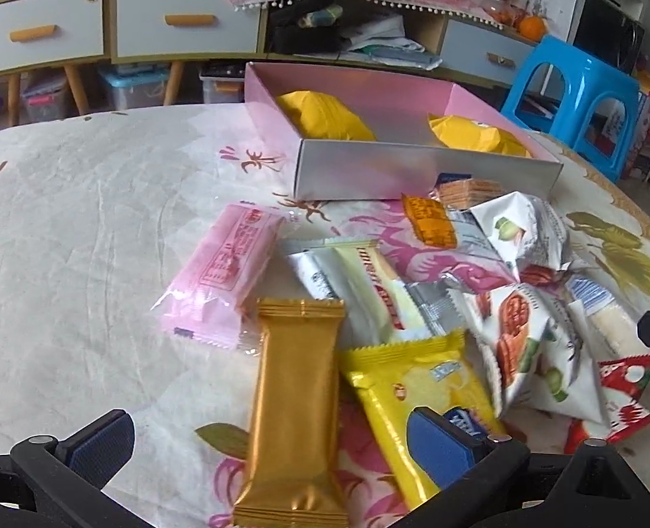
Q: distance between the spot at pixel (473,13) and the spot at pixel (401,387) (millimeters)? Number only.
1365
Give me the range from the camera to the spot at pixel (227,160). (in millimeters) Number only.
335
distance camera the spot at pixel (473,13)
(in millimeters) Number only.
1160
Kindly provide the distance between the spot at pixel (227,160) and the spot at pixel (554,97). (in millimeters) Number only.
1571
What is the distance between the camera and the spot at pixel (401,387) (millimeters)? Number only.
177
